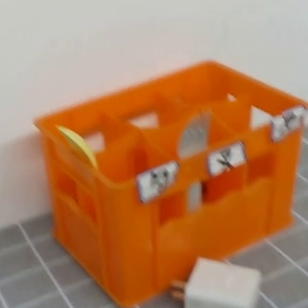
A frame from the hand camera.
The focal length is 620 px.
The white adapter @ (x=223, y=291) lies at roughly 50 centimeters from the camera.
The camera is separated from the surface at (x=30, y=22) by 54 centimeters.
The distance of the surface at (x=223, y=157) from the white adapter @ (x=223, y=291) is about 11 centimeters.
